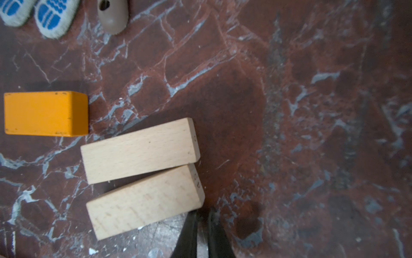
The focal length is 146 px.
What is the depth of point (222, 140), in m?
0.095
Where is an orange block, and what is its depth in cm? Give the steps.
Pixel: (42, 113)
Opposite edges: (45, 92), (46, 135)
Size in pixels = sqrt((46 - 45)**2 + (135 - 92)**2) = 43 px
Real size ~ 2.8 cm
Depth = focal length * real size / size in pixels = 146 * 2.8 / 43 = 9.5 cm
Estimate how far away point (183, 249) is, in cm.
6.2
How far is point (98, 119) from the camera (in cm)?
11.0
